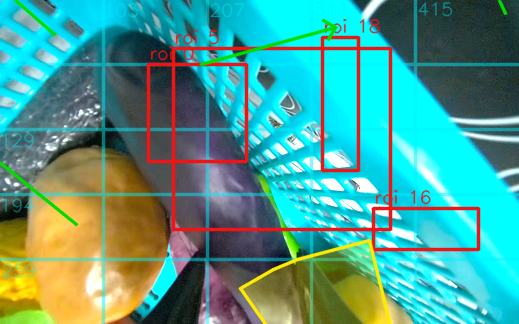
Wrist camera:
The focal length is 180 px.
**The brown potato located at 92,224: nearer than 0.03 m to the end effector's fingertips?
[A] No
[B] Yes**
[A]

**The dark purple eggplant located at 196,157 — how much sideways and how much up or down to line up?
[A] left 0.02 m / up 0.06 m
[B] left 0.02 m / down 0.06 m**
[A]

